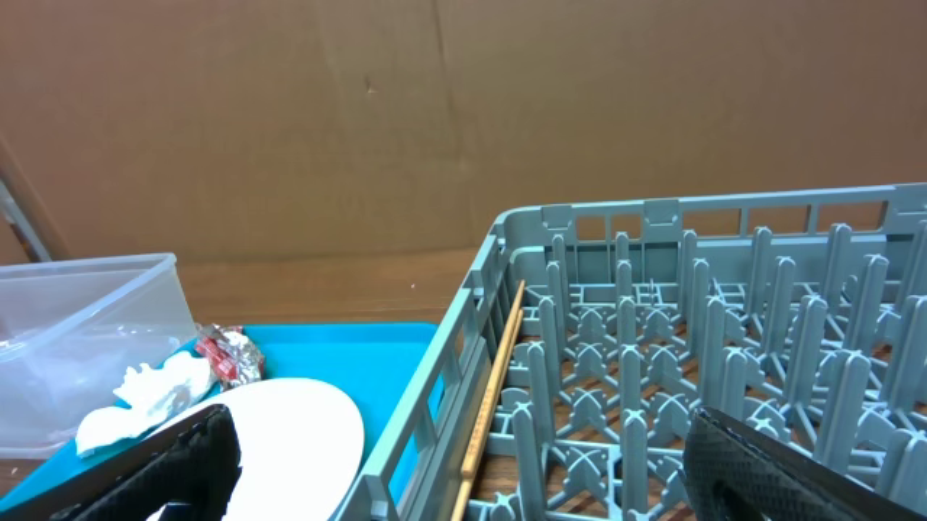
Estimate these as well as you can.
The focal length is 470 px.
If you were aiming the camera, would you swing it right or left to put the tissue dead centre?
left
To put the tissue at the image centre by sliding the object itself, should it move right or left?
right
